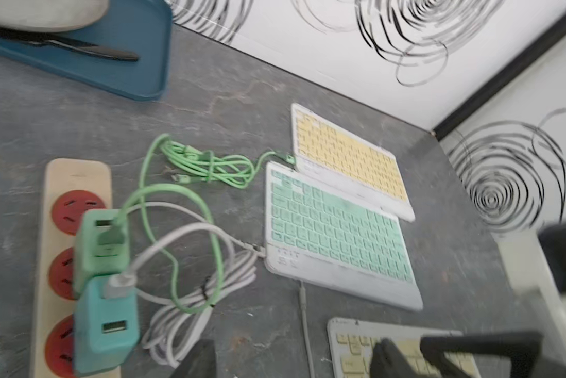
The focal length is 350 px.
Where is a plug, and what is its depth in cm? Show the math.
Pixel: (101, 257)
Opposite edges: (74, 252), (129, 253)
Size in the image = √((129 - 74)² + (253 - 252)²) = 55 px
Actual size ≈ 3.2 cm
Distance = focal length · actual size / size in the image = 350 · 3.2 / 55 = 20.4 cm
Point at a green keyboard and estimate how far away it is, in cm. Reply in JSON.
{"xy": [321, 223], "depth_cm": 44.0}
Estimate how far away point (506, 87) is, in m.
0.832
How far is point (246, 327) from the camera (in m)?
0.314
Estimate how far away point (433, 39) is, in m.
0.729
